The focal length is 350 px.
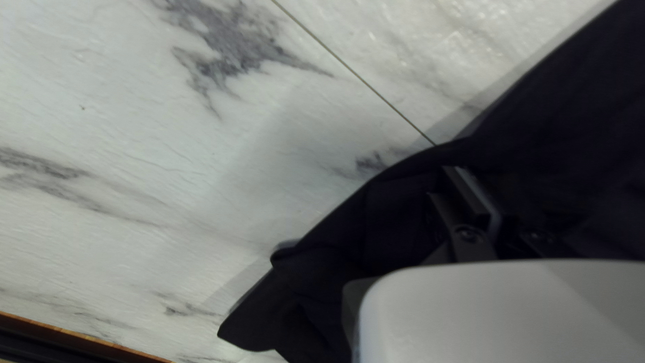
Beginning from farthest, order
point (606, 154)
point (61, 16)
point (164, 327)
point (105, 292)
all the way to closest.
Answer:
point (164, 327) → point (105, 292) → point (606, 154) → point (61, 16)

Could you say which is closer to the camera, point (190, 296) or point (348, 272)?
point (348, 272)

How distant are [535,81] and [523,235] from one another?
7.2 cm

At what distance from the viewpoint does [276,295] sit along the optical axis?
21.3 centimetres

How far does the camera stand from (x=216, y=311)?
25.2cm

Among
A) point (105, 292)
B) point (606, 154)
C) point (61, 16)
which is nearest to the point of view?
point (61, 16)

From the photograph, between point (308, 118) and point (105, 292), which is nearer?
point (308, 118)

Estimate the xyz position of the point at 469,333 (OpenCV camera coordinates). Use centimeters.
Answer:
(2.9, 2.8, 6.5)

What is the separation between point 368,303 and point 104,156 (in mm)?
150

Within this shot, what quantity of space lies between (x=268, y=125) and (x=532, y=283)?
12.0 cm

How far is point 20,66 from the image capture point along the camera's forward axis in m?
0.141

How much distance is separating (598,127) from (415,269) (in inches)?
5.24

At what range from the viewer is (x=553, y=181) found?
0.169 m

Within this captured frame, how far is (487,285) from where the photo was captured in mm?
75

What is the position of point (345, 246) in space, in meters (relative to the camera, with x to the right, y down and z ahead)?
(0.018, 0.035, 0.195)

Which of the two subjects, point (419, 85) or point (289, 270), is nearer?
point (419, 85)

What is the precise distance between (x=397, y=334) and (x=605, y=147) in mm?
154

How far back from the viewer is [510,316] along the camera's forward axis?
0.068 metres

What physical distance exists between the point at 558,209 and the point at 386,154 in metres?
0.087

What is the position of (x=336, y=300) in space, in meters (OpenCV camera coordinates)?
(0.014, 0.066, 0.199)

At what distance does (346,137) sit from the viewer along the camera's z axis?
16.8 centimetres

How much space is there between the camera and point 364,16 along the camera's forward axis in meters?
0.135

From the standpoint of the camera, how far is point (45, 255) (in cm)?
20.9
